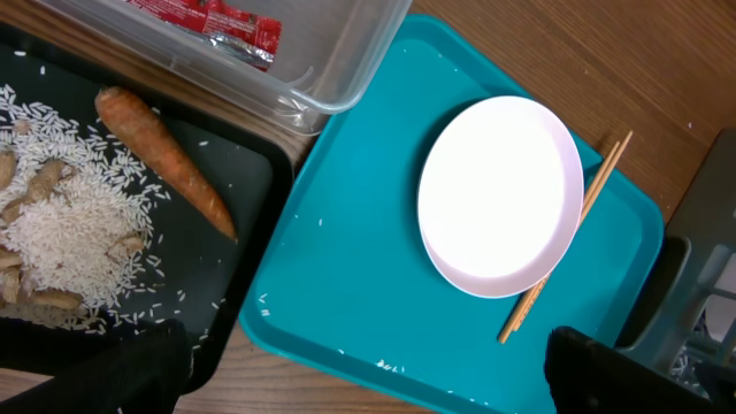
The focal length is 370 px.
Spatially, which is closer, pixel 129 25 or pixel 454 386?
pixel 129 25

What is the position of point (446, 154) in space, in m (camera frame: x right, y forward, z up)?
(0.069, 0.337, 0.049)

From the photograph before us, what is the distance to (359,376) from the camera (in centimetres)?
32.8

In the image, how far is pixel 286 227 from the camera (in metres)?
0.298

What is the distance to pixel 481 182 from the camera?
35.4cm

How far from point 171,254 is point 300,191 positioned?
0.345 feet

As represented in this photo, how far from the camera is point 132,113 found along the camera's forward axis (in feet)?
0.763

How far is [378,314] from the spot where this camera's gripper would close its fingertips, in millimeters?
251

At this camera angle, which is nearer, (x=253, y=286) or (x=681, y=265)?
(x=253, y=286)

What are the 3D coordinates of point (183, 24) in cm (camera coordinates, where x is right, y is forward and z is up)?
(-10.8, 21.4, 10.7)

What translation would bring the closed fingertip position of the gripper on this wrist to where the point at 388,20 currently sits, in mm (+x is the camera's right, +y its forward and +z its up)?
(11, 106, 136)

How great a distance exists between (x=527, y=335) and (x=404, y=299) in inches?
6.22

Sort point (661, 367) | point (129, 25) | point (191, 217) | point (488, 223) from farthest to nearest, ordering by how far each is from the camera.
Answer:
point (661, 367)
point (488, 223)
point (191, 217)
point (129, 25)

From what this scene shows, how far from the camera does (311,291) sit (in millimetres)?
314

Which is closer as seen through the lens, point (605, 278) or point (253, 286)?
point (253, 286)

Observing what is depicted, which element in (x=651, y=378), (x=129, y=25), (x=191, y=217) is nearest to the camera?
(x=651, y=378)

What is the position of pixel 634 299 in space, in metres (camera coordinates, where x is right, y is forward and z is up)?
(0.311, 0.435, -0.107)

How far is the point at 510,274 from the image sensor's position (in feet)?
1.246

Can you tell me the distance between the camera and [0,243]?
0.780 ft

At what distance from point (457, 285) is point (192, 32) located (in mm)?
286

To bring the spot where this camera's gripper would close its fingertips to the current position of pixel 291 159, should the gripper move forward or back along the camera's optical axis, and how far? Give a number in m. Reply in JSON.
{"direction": "forward", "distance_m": 0.196}

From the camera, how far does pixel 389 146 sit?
32.0cm

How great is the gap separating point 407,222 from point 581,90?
0.764 feet

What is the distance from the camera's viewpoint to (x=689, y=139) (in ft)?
1.465

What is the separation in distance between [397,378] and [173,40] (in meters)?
0.321

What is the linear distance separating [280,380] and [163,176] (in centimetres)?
19.2

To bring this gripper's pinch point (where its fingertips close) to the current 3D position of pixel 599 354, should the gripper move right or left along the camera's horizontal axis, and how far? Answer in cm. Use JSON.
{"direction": "right", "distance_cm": 4.8}
